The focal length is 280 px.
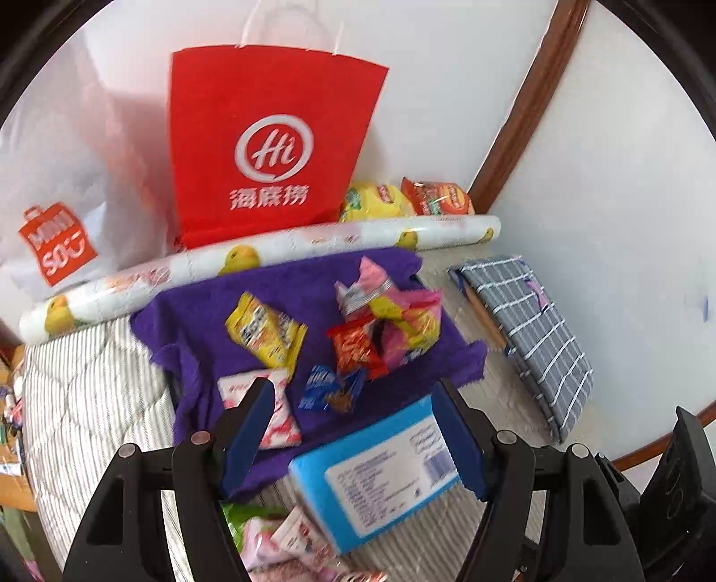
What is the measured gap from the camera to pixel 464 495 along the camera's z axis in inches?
9.56

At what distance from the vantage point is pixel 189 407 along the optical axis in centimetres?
20.3

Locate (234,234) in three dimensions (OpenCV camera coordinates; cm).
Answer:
(-15.3, -9.9, 32.3)

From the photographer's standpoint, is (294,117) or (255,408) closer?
(255,408)

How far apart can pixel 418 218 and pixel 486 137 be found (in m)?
0.37

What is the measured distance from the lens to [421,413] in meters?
0.23

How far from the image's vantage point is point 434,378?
310 mm

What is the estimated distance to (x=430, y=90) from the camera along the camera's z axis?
0.37 metres

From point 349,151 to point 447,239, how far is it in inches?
9.89

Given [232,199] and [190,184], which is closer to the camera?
[190,184]

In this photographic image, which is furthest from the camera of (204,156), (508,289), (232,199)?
(508,289)

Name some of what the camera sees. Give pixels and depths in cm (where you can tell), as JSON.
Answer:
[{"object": "rumpled purple fleece towel", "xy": [210, 308], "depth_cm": 28.0}, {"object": "pink-and-white candy packet", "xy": [279, 410]}, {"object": "red foil snack packet", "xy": [355, 352], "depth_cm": 28.3}, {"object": "small blue candy wrapper", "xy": [329, 387], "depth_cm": 25.7}, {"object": "pink-and-yellow plastic snack bag", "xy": [402, 323], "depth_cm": 28.0}, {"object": "yellow crinkled snack packet", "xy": [266, 334], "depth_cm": 25.0}]

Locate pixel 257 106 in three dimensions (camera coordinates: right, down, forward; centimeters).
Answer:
(-9.2, -19.7, 19.9)

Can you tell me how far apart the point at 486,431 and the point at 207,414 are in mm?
239

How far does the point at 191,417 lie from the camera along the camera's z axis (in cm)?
20.1

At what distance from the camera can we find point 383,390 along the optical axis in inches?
11.56

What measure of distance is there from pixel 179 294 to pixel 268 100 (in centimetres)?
22.3

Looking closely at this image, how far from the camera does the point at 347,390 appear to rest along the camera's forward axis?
0.26m
